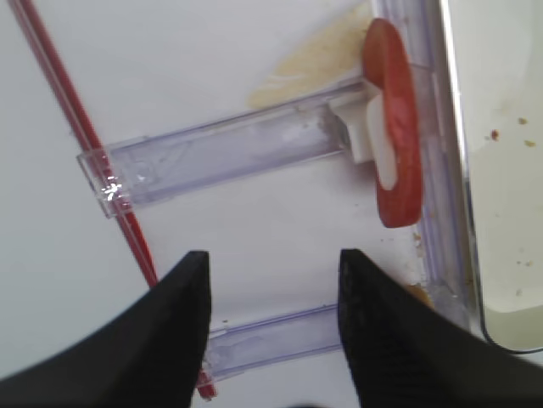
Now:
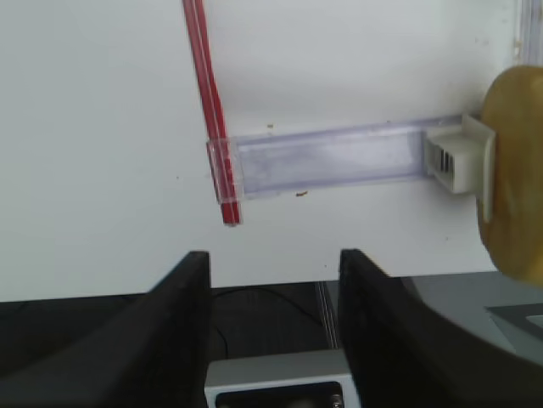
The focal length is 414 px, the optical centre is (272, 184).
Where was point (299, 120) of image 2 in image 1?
[247, 315]
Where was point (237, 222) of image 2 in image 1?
[210, 394]
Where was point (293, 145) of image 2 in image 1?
[246, 334]
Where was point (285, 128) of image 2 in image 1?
[236, 323]
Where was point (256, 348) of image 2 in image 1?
out of view
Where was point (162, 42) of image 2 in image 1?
[118, 278]
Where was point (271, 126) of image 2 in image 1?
[223, 323]
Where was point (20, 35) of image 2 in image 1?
out of view
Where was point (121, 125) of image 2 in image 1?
hidden
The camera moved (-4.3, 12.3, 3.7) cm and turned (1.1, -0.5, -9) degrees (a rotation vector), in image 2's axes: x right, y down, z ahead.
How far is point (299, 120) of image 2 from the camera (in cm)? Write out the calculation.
Match in image 1: (247, 315)
Lens distortion: small
Corrected for the turn = (247, 315) rotated by (-1.1, 0.5, 9) degrees = (230, 318)
Shift in y = 318 - 120 = 198 px
Pixels from centre = 318 - 184 = 134 px
Depth = (focal length * move down - pixels from centre * move ahead) / shift = (414 * 12.3 - 134 * 3.7) / 198 = (5092.2 - 495.8) / 198 = 4596.4 / 198 = 23.2 cm
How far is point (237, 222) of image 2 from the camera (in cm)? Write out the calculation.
Match in image 1: (210, 394)
Lens distortion: small
Corrected for the turn = (210, 394) rotated by (-1.1, 0.5, 9) degrees = (180, 392)
Shift in y = 392 - 222 = 170 px
Pixels from centre = 392 - 184 = 208 px
Depth = (focal length * move down - pixels from centre * move ahead) / shift = (414 * 12.3 - 208 * 3.7) / 170 = (5092.2 - 769.6) / 170 = 4322.6 / 170 = 25.4 cm
